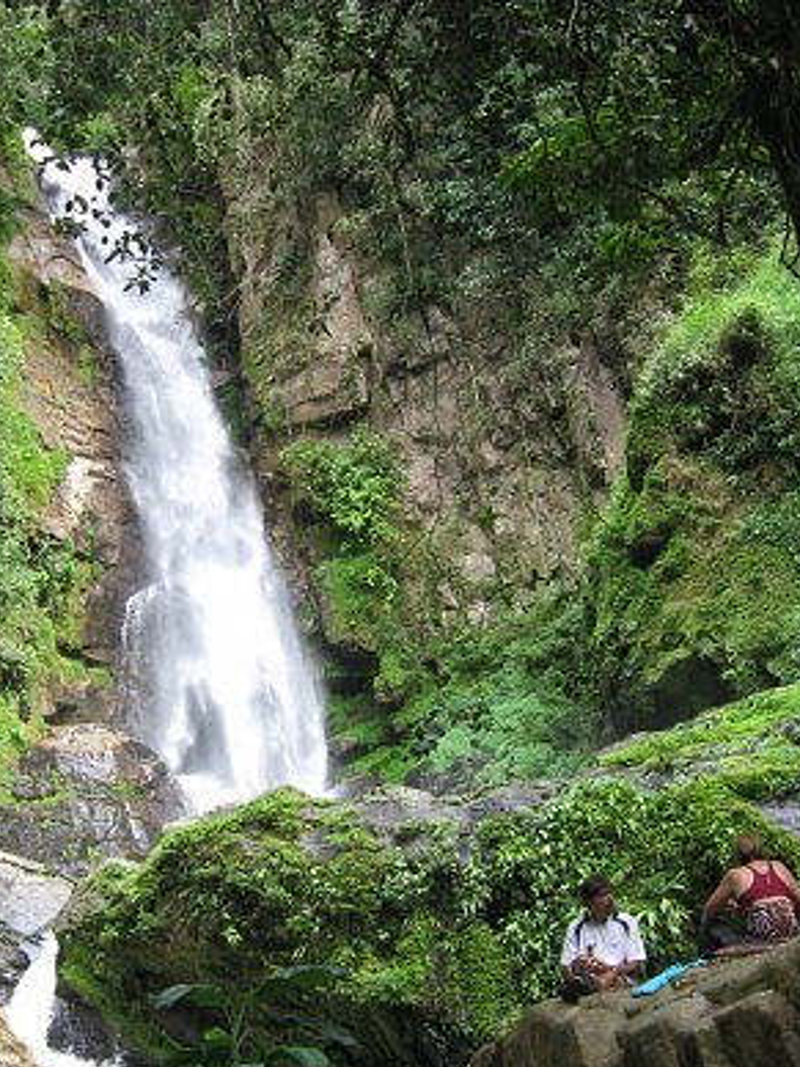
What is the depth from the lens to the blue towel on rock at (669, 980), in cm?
523.2
